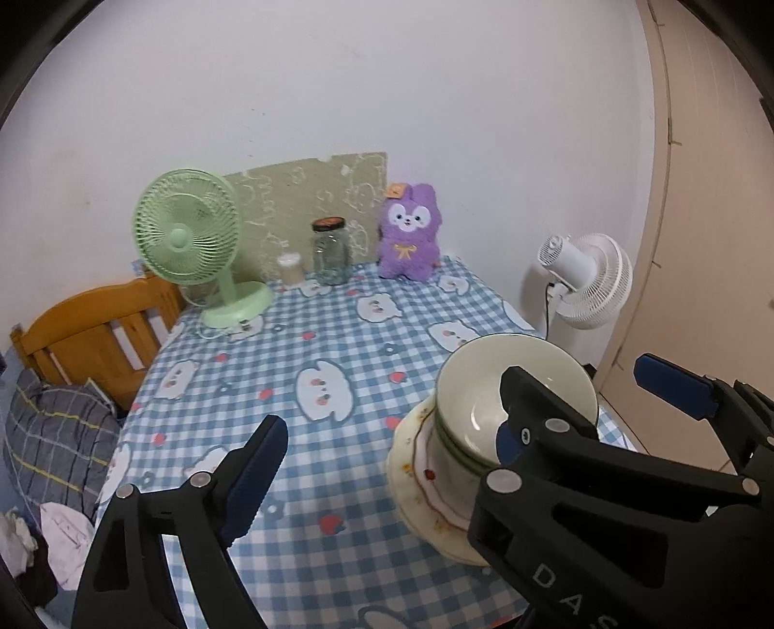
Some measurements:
(1) Find which of the green fan and the purple plush toy lies farther from the camera.
Solution: the purple plush toy
(2) Do you know how wide the purple plush toy is in inches?
Solution: 4.8 in
